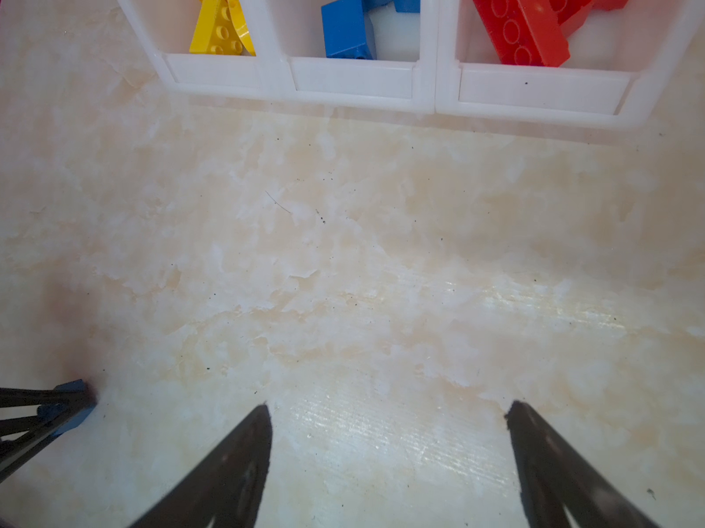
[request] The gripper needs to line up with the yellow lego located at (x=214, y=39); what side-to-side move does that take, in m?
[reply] 0.146 m left
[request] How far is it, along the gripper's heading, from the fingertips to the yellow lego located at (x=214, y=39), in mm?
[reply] Around 240 mm
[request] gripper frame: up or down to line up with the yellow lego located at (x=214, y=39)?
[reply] Up
